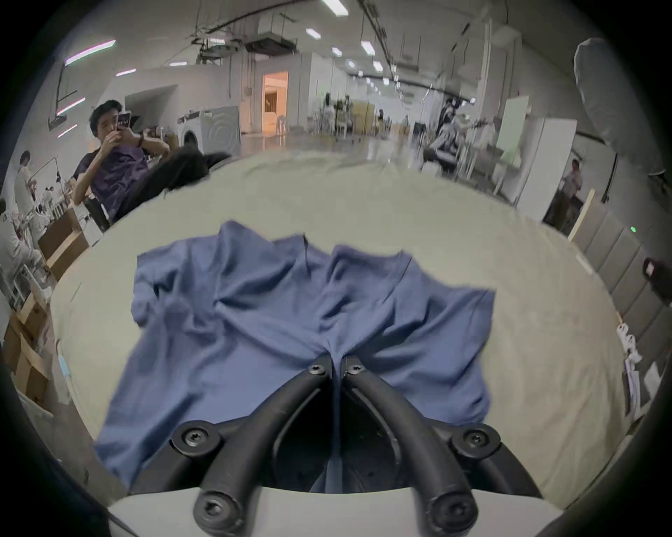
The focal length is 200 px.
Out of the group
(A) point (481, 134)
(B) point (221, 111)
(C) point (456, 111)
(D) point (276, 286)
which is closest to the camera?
(D) point (276, 286)

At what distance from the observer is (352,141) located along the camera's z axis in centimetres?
462.5

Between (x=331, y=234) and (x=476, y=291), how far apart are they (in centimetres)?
24.4

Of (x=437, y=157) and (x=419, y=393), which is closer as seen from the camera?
(x=419, y=393)

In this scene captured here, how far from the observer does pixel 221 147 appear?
1767 millimetres

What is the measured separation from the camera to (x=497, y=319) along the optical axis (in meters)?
0.234

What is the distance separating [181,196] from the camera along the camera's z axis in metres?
0.443

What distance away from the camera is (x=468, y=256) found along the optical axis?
34.3cm

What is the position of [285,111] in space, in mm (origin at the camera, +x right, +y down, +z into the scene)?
(-1697, -5292, 5157)

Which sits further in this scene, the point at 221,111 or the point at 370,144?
the point at 370,144

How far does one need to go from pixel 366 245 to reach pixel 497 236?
17.09 inches

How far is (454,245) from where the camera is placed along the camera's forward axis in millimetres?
365

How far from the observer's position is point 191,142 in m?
1.542

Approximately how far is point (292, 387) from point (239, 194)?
49.7cm

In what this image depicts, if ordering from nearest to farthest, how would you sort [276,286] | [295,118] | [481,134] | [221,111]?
[276,286] < [221,111] < [481,134] < [295,118]

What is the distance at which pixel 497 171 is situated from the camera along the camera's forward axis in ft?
10.283

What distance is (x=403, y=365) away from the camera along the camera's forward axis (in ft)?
0.565

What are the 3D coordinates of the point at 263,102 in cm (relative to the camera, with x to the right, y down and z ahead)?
(-248.4, -573.0, 495.7)

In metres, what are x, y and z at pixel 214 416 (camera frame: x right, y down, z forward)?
(-0.108, 0.131, 0.123)

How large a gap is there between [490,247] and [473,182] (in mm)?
4169

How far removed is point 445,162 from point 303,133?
4.308 m

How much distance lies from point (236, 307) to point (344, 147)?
462.0 cm

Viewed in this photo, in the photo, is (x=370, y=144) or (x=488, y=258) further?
(x=370, y=144)
